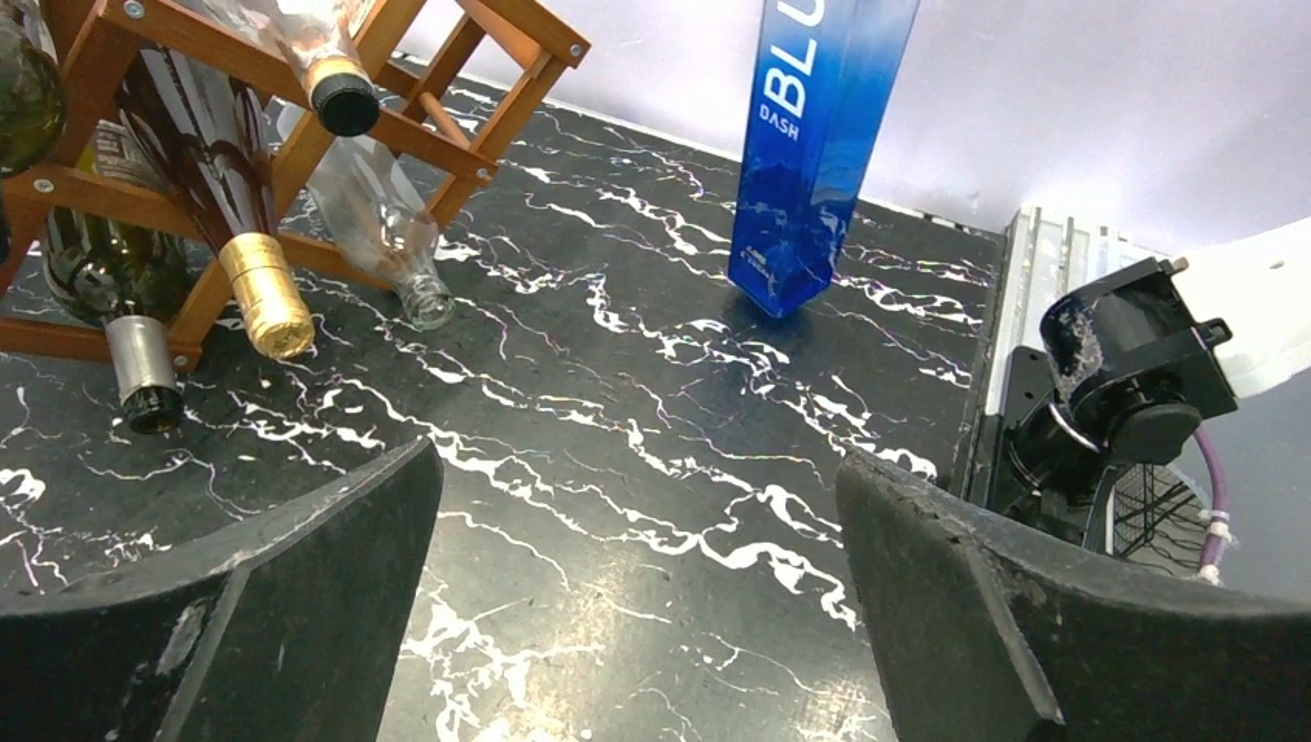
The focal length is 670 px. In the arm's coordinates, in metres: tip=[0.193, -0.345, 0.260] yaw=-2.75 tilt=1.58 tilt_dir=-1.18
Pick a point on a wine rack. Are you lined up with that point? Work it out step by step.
Wine rack: at (93, 70)
Where the gripper would land, going straight down: (605, 722)
Offset right in the image ≈ -0.263 m
Offset up in the image ≈ 0.238 m
Image right, in the arm's axes = (cos(yaw), sin(yaw)) = (cos(-2.75), sin(-2.75)) = (-0.924, -0.382)
Image up, in the arm's axes = (-sin(yaw), cos(yaw)) = (0.382, -0.924)
Move = offset right × image right + offset up × image up = -0.263 × (-0.924, -0.382) + 0.238 × (0.382, -0.924) = (0.334, -0.119) m
Goal = tip + move = (0.193, -0.345) + (0.334, -0.119) = (0.527, -0.464) m
Length of the move = √(0.334² + (-0.119)²) = 0.355 m
Lined up (within 0.02 m)? 0.355 ≥ 0.02, so no
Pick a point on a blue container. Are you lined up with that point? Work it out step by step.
Blue container: at (830, 42)
Where the gripper would land, going straight down: (605, 722)
Offset right in the image ≈ 0.101 m
Offset up in the image ≈ 0.272 m
Image right, in the arm's axes = (cos(yaw), sin(yaw)) = (cos(-2.75), sin(-2.75)) = (-0.924, -0.382)
Image up, in the arm's axes = (-sin(yaw), cos(yaw)) = (0.382, -0.924)
Move = offset right × image right + offset up × image up = 0.101 × (-0.924, -0.382) + 0.272 × (0.382, -0.924) = (0.011, -0.290) m
Goal = tip + move = (0.193, -0.345) + (0.011, -0.290) = (0.204, -0.635) m
Length of the move = √(0.011² + (-0.290)²) = 0.290 m
Lined up (within 0.02 m)? 0.290 ≥ 0.02, so no
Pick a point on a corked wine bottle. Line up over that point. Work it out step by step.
Corked wine bottle: at (194, 115)
Where the gripper would land, going straight down: (605, 722)
Offset right in the image ≈ -0.241 m
Offset up in the image ≈ 0.262 m
Image right, in the arm's axes = (cos(yaw), sin(yaw)) = (cos(-2.75), sin(-2.75)) = (-0.924, -0.382)
Image up, in the arm's axes = (-sin(yaw), cos(yaw)) = (0.382, -0.924)
Move = offset right × image right + offset up × image up = -0.241 × (-0.924, -0.382) + 0.262 × (0.382, -0.924) = (0.323, -0.150) m
Goal = tip + move = (0.193, -0.345) + (0.323, -0.150) = (0.516, -0.495) m
Length of the move = √(0.323² + (-0.150)²) = 0.356 m
Lined up before the move (within 0.02 m)? 0.356 ≥ 0.02, so no
